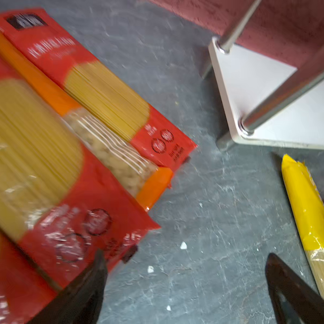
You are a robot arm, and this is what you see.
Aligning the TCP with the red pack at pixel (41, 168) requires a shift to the left.
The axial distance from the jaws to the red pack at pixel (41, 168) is 0.07 metres.
